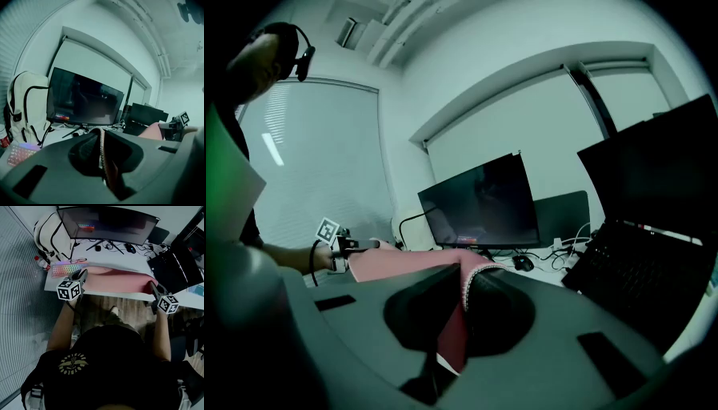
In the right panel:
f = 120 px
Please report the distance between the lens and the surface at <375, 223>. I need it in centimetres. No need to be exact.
69 centimetres
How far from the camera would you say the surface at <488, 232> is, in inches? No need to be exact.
21 inches
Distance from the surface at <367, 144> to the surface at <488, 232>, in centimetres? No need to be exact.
103 centimetres
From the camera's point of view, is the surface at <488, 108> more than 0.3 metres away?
yes
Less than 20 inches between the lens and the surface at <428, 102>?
no
